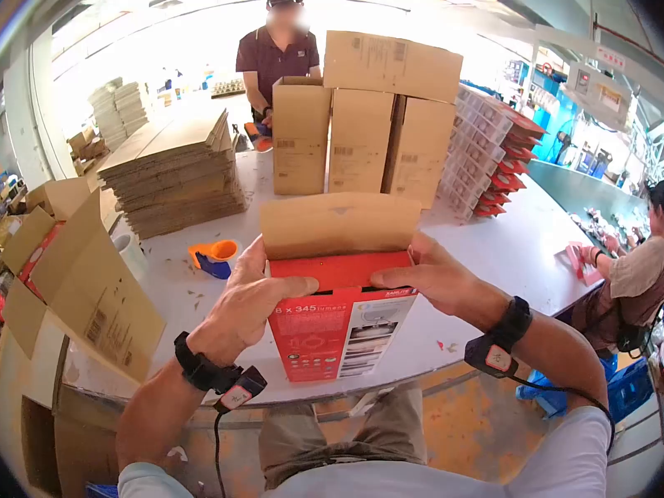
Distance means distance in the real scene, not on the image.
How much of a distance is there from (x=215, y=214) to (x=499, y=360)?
89.1cm

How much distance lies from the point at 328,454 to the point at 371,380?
0.650 feet

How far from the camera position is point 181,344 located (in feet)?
0.731

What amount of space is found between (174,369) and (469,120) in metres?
1.035

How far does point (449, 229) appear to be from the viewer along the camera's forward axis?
2.844 feet

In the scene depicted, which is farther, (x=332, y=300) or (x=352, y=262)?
(x=352, y=262)

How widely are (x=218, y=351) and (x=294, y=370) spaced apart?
230mm

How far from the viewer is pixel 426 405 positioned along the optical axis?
3.428 feet

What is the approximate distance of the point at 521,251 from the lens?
2.640ft

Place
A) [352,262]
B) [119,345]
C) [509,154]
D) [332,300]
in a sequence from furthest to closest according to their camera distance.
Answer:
[509,154]
[119,345]
[352,262]
[332,300]

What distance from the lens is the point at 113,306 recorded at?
1.139 feet

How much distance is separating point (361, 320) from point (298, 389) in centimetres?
27.5

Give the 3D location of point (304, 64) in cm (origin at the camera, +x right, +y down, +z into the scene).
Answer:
(-13.9, -91.6, 101.7)

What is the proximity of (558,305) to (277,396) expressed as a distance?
0.951 meters

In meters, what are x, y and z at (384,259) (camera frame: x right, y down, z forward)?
(0.065, 0.013, 0.312)

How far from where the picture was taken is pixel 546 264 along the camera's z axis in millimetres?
769

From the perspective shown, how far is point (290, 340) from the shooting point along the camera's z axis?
0.338 m

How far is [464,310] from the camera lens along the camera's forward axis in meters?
0.252

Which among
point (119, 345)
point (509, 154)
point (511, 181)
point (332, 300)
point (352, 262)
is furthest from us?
point (511, 181)

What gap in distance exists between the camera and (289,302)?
27.0 cm

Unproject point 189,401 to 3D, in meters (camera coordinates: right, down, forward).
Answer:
(-0.154, 0.162, 0.206)

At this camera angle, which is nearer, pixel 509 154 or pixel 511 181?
pixel 509 154

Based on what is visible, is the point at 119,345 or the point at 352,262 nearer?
the point at 352,262
